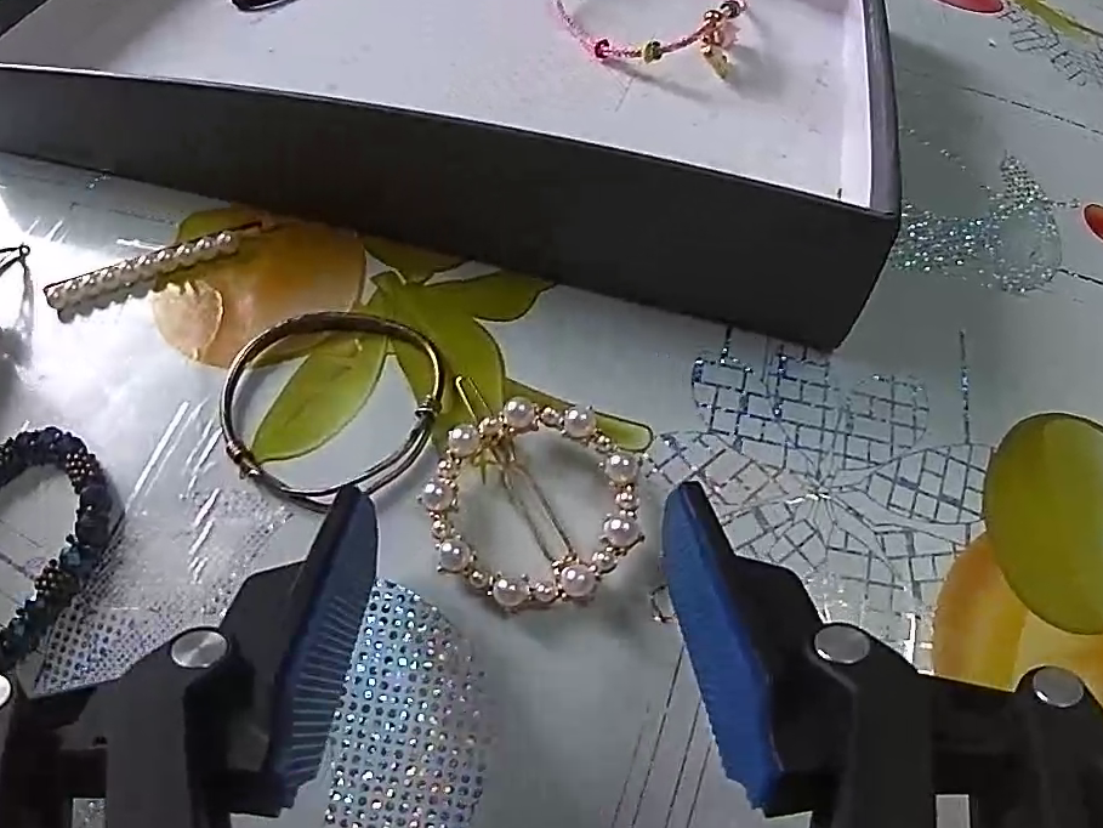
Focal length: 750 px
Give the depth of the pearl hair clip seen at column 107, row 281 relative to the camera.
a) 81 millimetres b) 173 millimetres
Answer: b) 173 millimetres
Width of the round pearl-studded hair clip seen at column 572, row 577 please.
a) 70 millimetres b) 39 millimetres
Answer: b) 39 millimetres
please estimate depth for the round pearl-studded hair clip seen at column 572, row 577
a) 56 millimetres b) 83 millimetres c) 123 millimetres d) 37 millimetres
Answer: c) 123 millimetres
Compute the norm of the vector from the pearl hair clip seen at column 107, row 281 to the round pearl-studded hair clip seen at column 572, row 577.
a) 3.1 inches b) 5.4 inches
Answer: b) 5.4 inches
